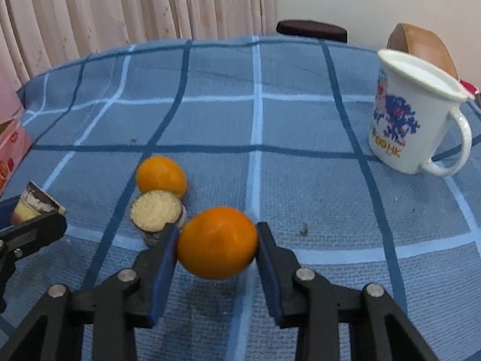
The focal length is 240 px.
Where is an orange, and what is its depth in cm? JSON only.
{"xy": [218, 243], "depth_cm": 9.7}
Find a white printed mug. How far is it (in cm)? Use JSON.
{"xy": [411, 96], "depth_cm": 13.5}
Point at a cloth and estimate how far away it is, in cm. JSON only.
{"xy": [263, 123], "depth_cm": 24.6}
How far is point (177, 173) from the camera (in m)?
0.170
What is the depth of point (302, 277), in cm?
7.5
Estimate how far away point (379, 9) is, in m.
1.429
